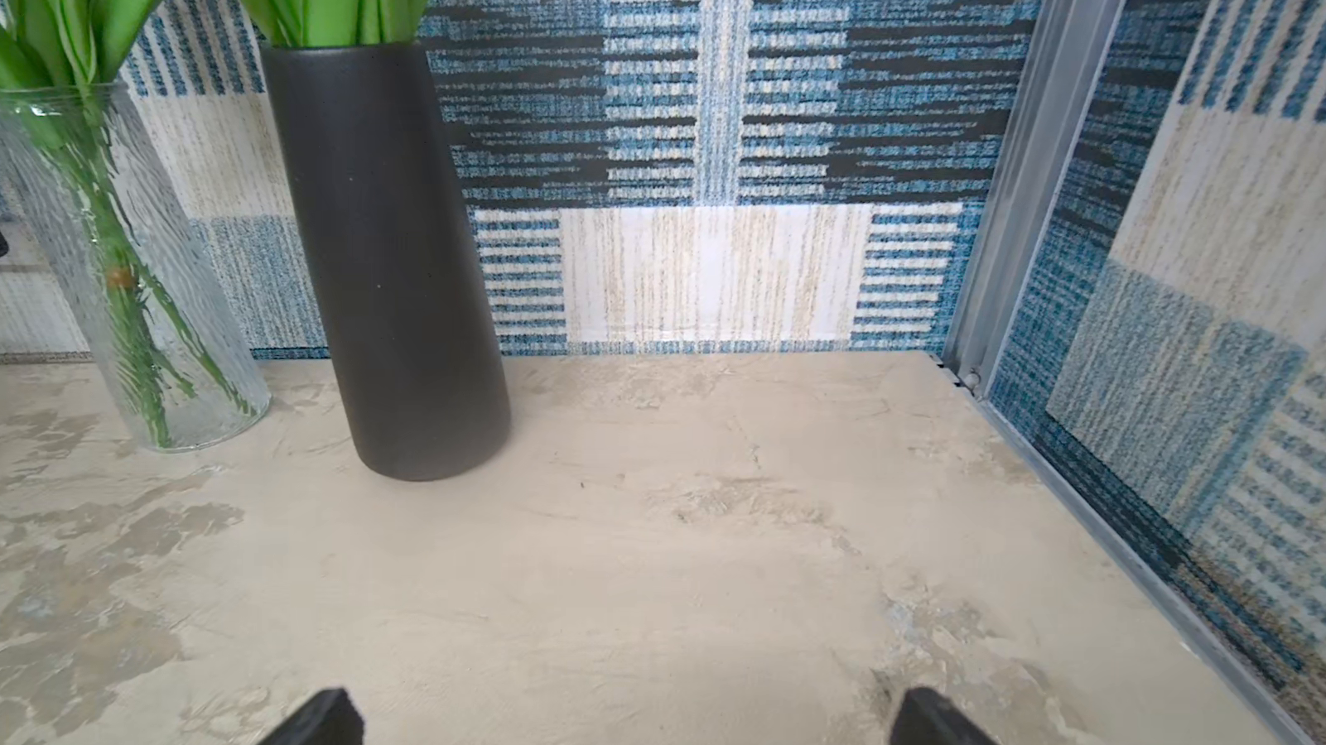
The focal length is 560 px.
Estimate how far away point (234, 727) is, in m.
0.223
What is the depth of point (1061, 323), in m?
0.405
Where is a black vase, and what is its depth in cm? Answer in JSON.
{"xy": [377, 193], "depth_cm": 26.3}
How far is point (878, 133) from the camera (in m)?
0.424
